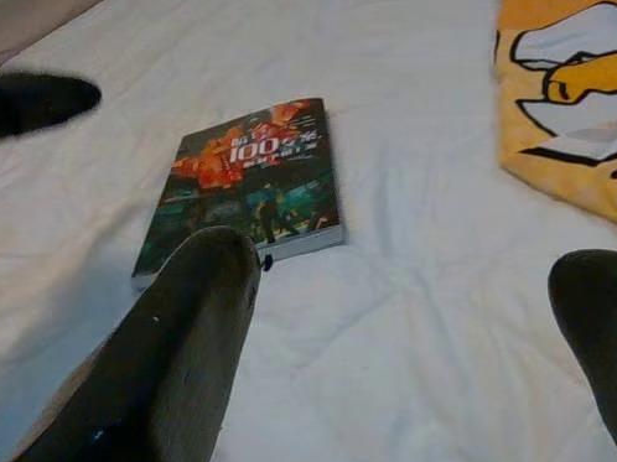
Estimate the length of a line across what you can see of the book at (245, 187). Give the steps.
Physical size ≈ 13.8 cm
Endpoints: (157, 206), (333, 170)
Apparent size = √((333 - 157)² + (206 - 170)²) = 180 px
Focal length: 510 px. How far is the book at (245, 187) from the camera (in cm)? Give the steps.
Depth = focal length × physical size / apparent size = 510 × 13.8 / 180 = 39.1 cm
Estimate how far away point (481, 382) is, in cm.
24.3
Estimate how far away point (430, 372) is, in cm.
25.1
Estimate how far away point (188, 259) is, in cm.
8.3
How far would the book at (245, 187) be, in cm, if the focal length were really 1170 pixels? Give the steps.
Depth = focal length × physical size / apparent size = 1170 × 13.8 / 180 = 89.7 cm
